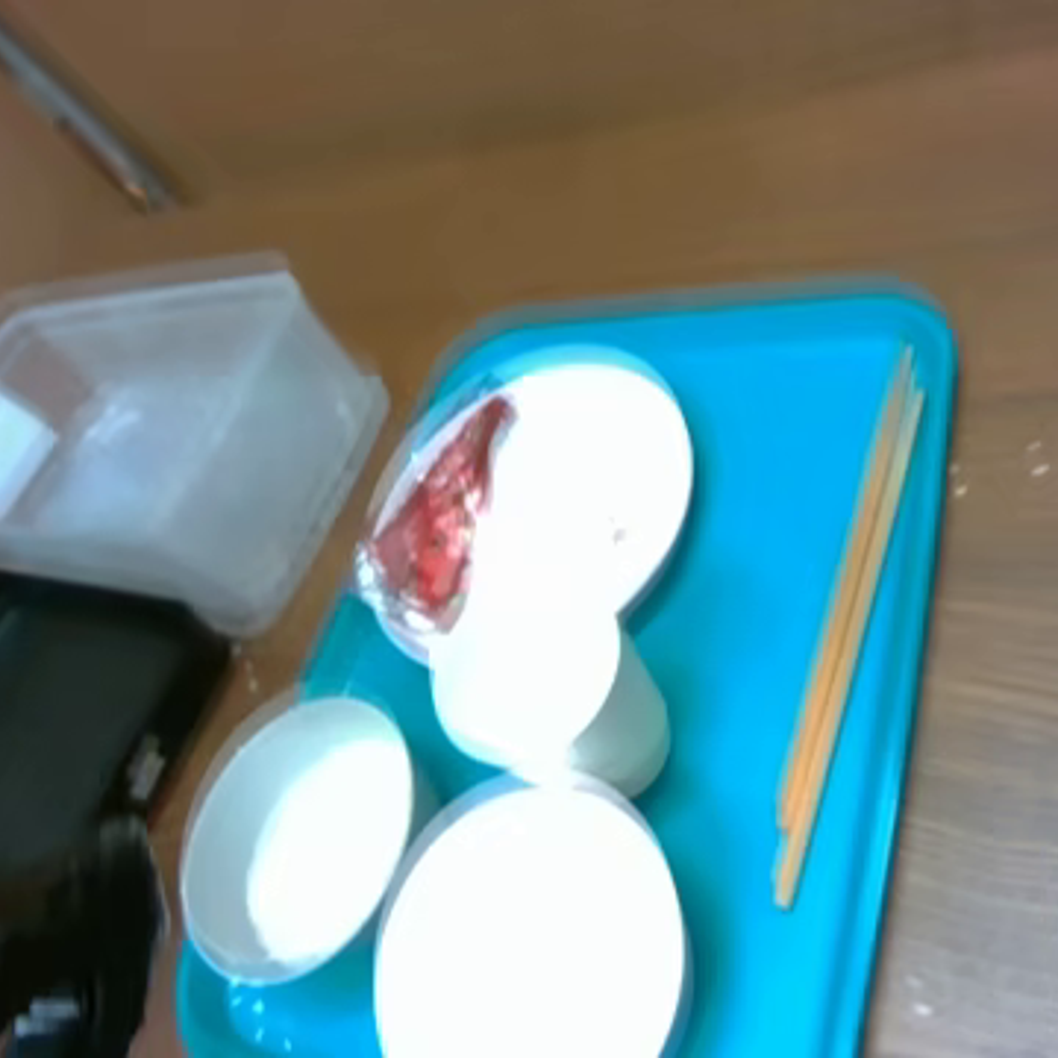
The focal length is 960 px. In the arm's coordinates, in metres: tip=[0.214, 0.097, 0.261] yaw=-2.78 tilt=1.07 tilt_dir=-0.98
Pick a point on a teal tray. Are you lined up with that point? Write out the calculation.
Teal tray: at (771, 357)
Spot straight below the gripper: below the picture
Gap right in the picture ≈ -0.027 m
Gap up in the picture ≈ 0.332 m
Picture right, in the arm's axes = (cos(yaw), sin(yaw)) = (cos(-2.78), sin(-2.78)) = (-0.935, -0.354)
Picture up, in the arm's axes = (-sin(yaw), cos(yaw)) = (0.354, -0.935)
Move = gap right · picture right + gap up · picture up = -0.027 · (-0.935, -0.354) + 0.332 · (0.354, -0.935) = (0.143, -0.301) m
New position = tip + move = (0.214, 0.097) + (0.143, -0.301) = (0.357, -0.204) m
Distance to move = √(0.143² + (-0.301)²) = 0.333 m
Lined up (within 0.02 m)? 0.333 ≥ 0.02, so no
